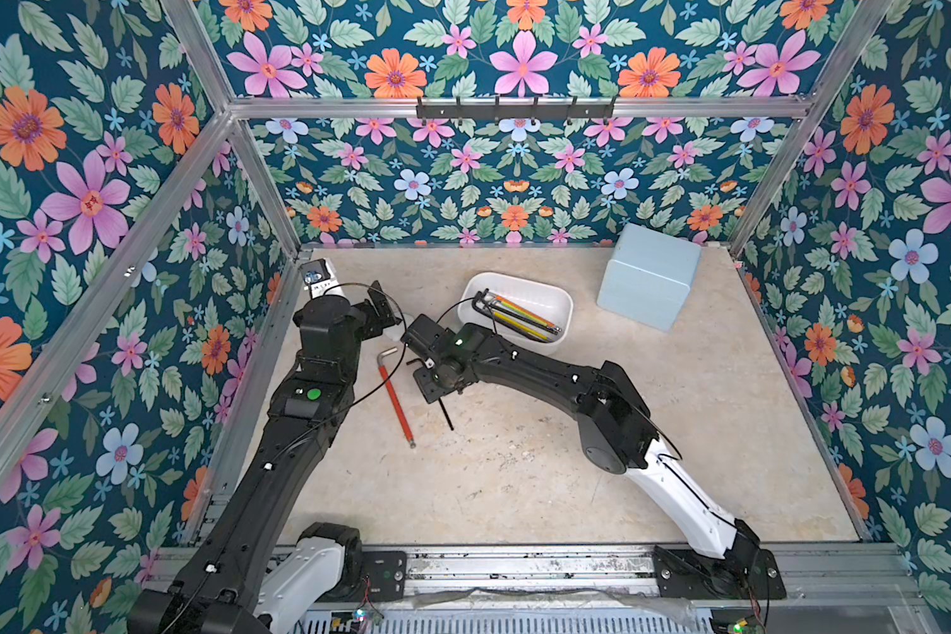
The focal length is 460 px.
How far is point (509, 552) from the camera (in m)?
0.780
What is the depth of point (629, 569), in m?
0.761
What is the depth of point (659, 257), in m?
1.001
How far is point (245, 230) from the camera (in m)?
1.061
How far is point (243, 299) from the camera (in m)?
1.059
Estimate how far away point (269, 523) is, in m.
0.449
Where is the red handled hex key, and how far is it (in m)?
(382, 369), 0.994 m
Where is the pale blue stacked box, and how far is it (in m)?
(651, 277), 0.949 m
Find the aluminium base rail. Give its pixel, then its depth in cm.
(669, 582), 74.1 cm
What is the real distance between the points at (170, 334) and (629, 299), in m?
0.874
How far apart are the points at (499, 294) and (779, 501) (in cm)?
68.2
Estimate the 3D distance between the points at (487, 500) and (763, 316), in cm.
81.3
